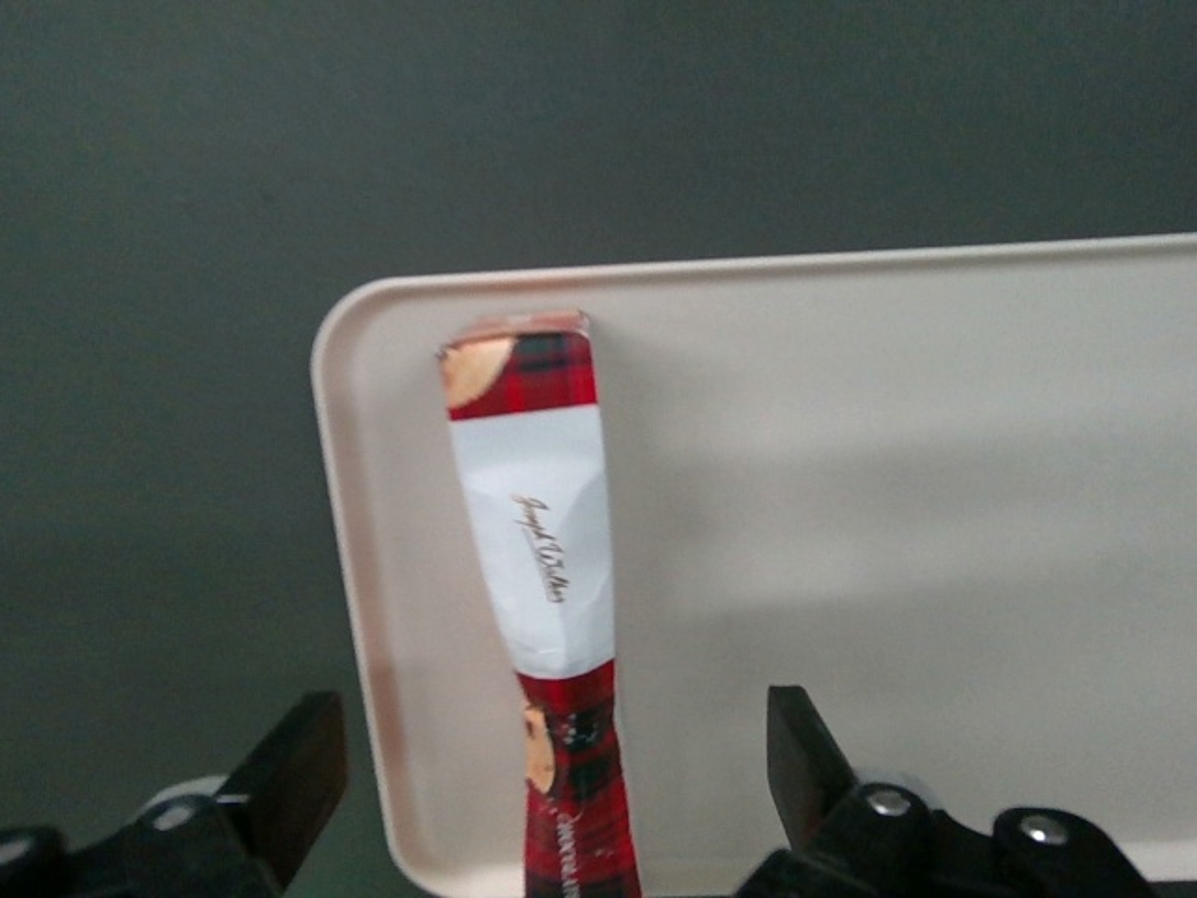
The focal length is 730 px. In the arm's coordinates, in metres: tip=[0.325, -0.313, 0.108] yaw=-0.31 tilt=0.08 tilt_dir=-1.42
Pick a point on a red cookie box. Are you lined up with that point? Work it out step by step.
Red cookie box: at (554, 620)
Spot straight below the gripper: (554, 615)
Offset right in the image ~ 0.000 m
Offset up in the image ~ -0.001 m
Image right, in the arm's axes = (cos(yaw), sin(yaw)) = (cos(-0.31), sin(-0.31)) = (0.952, -0.305)
Image up, in the arm's axes = (-sin(yaw), cos(yaw)) = (0.305, 0.952)
Move = offset right * image right + offset up * image up = 0.000 * (0.952, -0.305) + (-0.001) * (0.305, 0.952) = (0.000, -0.001) m
New position = tip + move = (0.325, -0.313) + (0.000, -0.001) = (0.325, -0.314) m
Length of the move = sqrt(0.000**2 + (-0.001)**2) = 0.001 m
Lined up (within 0.02 m)? 0.001 < 0.02, so yes
